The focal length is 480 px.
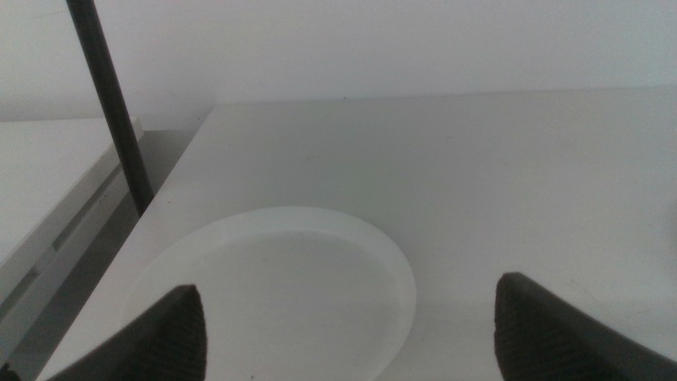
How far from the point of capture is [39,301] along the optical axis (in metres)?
0.43

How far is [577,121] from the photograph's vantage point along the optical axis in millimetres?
542

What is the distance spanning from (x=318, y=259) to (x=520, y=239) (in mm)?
157

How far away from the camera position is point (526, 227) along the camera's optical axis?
1.259 ft

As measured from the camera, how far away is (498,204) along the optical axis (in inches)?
16.27

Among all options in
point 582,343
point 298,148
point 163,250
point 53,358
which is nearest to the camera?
point 582,343

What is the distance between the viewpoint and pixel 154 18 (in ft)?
1.91

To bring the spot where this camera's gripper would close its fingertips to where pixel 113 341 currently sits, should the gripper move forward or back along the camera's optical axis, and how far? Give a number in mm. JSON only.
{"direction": "back", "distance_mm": 31}

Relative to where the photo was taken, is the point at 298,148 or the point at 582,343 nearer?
the point at 582,343

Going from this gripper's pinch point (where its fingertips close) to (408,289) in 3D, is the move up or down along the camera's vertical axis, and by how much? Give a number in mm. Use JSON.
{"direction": "down", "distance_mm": 35}

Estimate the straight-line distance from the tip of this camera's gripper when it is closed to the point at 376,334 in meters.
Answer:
0.19

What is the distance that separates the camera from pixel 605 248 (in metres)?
0.36

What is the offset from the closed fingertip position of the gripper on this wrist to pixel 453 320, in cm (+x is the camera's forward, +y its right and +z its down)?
(18.6, 6.9, 5.1)

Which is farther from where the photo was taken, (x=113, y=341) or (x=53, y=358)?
(x=53, y=358)

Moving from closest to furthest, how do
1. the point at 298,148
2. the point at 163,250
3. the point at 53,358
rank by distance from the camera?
the point at 53,358 → the point at 163,250 → the point at 298,148

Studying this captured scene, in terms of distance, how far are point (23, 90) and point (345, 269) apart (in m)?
0.55

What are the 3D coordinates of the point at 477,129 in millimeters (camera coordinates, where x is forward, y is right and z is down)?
(540, 157, -69)

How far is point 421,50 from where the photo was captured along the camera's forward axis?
0.59m

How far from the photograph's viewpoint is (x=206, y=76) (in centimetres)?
61.9

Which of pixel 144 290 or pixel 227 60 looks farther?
pixel 227 60

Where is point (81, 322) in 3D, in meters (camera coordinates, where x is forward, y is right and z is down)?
(0.325, -0.173, 0.089)

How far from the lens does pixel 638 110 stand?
0.56m

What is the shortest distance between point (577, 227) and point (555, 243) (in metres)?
0.03

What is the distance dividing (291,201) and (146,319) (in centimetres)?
34.0

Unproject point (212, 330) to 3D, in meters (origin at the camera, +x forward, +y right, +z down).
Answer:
(0.310, -0.081, 0.090)

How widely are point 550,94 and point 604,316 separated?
15.14 inches

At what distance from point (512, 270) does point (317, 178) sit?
8.05 inches
